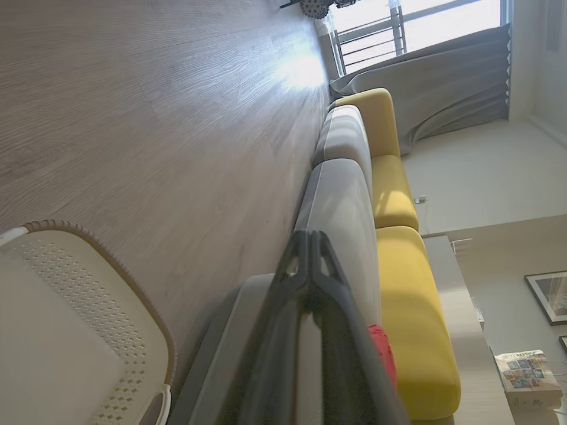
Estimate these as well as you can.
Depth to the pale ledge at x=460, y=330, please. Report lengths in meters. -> Roughly 1.553 meters
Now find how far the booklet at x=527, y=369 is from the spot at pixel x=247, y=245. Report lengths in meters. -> Roughly 1.678 meters
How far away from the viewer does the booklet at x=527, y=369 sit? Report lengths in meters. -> Roughly 1.414 meters
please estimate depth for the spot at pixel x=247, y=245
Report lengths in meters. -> Roughly 1.016 meters
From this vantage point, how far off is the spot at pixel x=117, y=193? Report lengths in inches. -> Roughly 23.5 inches
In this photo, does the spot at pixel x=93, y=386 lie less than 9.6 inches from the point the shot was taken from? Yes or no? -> No
